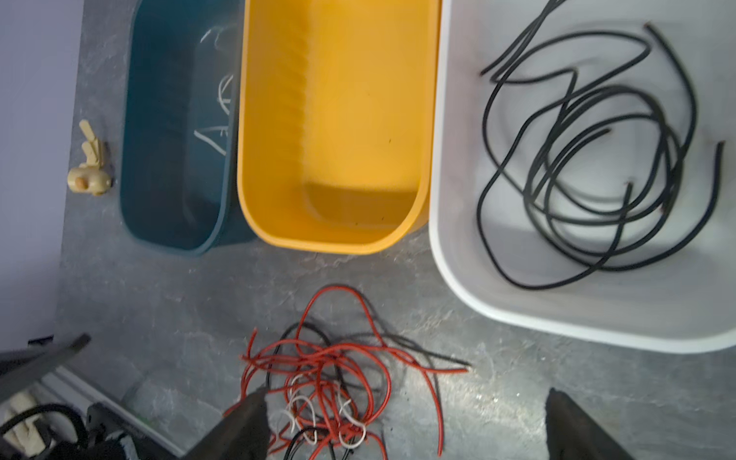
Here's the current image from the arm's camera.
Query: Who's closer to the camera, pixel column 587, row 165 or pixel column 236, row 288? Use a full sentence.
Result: The nearer to the camera, of pixel column 587, row 165 and pixel column 236, row 288, is pixel column 587, row 165.
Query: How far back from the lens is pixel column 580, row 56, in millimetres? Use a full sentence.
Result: From the viewpoint of this photo, pixel column 580, row 56 is 201 millimeters away.
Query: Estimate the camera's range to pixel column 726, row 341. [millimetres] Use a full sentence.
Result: From the lens, pixel column 726, row 341 is about 123 millimeters away.
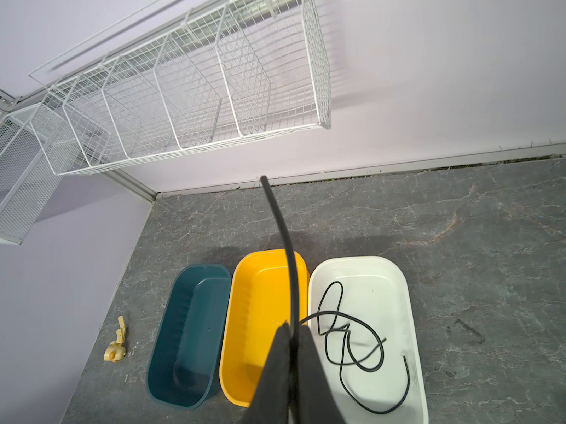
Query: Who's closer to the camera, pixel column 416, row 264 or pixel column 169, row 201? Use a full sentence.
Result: The nearer to the camera, of pixel column 416, row 264 and pixel column 169, row 201, is pixel column 416, row 264.
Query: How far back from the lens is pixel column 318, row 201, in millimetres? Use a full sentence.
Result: From the viewpoint of this photo, pixel column 318, row 201 is 581 millimeters away.
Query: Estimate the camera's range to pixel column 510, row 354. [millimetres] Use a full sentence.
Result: From the lens, pixel column 510, row 354 is about 339 millimeters away.
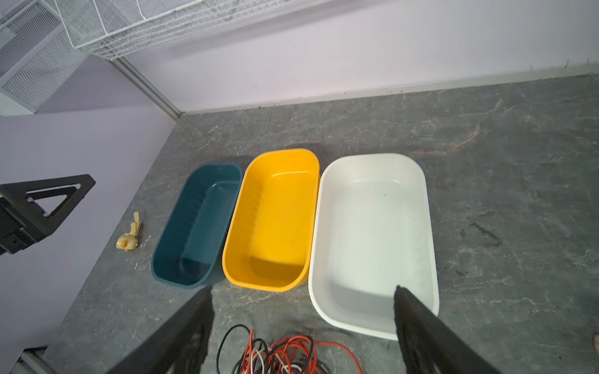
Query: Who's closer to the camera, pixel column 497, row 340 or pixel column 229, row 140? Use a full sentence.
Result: The nearer to the camera, of pixel column 497, row 340 and pixel column 229, row 140, is pixel column 497, row 340.
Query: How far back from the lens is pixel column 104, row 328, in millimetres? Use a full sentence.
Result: From the viewpoint of this photo, pixel column 104, row 328 is 471 millimeters away.
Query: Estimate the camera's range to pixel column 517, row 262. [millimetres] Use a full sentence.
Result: From the lens, pixel column 517, row 262 is about 286 millimeters away.
